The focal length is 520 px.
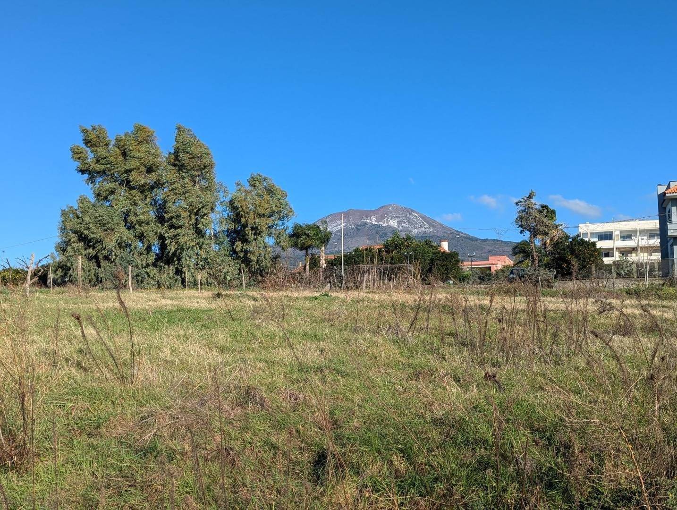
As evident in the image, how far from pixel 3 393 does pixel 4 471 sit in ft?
3.82

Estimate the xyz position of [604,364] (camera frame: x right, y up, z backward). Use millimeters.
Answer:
(2794, -1153, -5453)

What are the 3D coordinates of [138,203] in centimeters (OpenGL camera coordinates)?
(-1287, 333, -3344)

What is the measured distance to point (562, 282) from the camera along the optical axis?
2492 cm

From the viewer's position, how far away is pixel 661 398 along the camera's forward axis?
3850mm

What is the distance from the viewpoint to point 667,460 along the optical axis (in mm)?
3031

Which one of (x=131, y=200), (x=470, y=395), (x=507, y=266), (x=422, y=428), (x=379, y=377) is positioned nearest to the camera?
(x=422, y=428)

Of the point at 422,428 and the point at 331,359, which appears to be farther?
the point at 331,359

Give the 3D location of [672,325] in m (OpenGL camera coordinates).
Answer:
(5.37, -1.13, -8.37)

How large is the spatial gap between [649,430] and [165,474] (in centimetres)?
307

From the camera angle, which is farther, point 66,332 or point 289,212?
point 289,212

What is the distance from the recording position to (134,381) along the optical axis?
5.17m

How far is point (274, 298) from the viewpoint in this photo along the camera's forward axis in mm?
14719

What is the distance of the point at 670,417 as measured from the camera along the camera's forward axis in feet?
12.1

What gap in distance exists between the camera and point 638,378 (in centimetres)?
415

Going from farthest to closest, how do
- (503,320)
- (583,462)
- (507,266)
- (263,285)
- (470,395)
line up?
(507,266)
(263,285)
(503,320)
(470,395)
(583,462)

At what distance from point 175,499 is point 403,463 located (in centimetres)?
139

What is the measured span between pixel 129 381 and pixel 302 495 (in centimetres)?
293

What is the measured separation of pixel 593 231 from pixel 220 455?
81620 mm

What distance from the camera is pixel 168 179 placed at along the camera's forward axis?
33.9 meters

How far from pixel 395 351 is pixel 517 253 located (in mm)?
38526

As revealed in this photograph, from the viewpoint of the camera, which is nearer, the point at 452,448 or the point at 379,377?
the point at 452,448

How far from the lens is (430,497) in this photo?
2.94m
